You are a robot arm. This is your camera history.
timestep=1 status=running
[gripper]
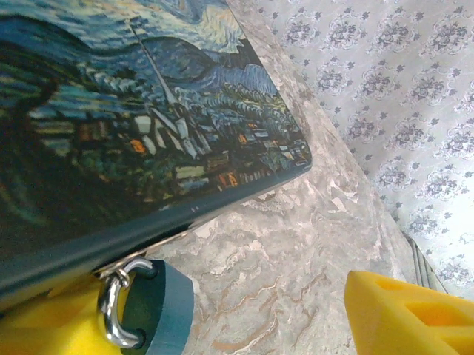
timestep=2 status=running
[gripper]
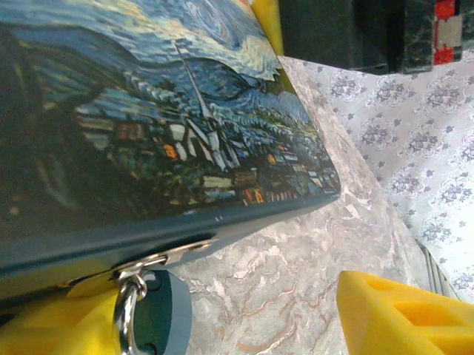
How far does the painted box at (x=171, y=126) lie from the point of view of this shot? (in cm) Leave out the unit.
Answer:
5.6
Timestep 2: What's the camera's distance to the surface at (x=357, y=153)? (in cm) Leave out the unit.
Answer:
52.9
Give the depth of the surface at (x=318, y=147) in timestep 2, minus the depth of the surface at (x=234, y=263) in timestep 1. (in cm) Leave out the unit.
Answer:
-5.1
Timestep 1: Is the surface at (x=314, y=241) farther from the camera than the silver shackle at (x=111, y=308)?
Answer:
yes
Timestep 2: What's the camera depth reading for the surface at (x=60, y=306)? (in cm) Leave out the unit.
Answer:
6.9
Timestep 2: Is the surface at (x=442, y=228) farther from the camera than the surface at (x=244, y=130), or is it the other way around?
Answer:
surface at (x=442, y=228)
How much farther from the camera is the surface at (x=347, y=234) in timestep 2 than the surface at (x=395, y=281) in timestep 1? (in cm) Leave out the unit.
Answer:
22.2
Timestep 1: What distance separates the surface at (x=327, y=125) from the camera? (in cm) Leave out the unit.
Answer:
51.2
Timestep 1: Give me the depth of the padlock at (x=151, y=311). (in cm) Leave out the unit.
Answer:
8.1
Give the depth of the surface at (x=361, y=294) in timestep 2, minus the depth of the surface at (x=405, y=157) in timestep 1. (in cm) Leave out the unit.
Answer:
-48.9
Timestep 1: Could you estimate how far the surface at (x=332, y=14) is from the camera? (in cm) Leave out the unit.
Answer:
55.0
